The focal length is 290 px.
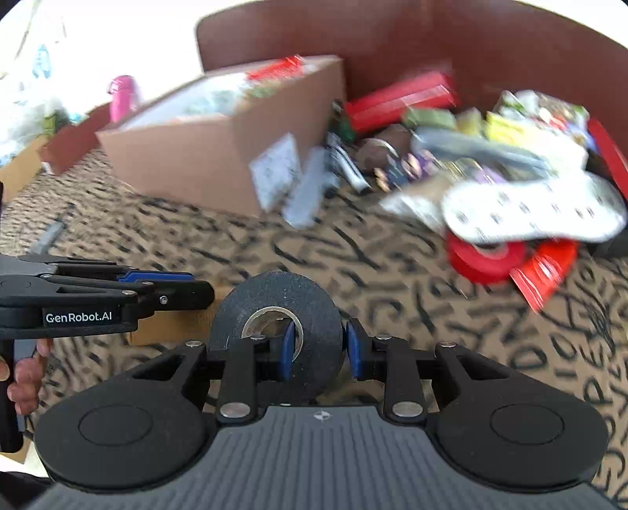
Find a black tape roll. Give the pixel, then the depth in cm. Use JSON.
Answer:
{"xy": [275, 314], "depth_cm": 14.8}

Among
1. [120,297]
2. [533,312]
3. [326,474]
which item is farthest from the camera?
[533,312]

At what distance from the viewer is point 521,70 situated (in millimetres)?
276

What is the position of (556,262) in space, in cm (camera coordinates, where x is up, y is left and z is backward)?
(-0.8, -21.6, -20.7)

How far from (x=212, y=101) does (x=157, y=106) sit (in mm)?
106

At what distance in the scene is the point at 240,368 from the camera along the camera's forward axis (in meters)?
0.075

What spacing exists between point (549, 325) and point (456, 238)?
115mm

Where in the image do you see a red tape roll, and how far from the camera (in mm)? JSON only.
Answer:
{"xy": [487, 259], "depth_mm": 220}

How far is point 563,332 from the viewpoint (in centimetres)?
17.5

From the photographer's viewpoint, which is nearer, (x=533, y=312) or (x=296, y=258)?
(x=533, y=312)

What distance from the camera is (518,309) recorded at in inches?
7.84

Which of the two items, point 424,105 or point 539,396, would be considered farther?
point 424,105

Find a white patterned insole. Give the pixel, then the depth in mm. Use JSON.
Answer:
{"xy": [530, 212], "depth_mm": 208}

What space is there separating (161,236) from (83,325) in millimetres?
243

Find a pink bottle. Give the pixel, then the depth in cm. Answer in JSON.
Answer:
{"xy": [124, 94], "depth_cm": 59.8}

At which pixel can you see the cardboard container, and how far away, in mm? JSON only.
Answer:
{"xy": [220, 157], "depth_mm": 259}

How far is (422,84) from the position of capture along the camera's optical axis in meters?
0.288

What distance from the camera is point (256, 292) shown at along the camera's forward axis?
6.02 inches

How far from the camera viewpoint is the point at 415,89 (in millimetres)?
295

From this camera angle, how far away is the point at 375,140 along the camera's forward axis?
12.94 inches

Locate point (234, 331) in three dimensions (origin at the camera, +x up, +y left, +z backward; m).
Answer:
(-0.041, 0.046, -0.146)

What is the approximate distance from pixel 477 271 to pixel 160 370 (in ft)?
0.753
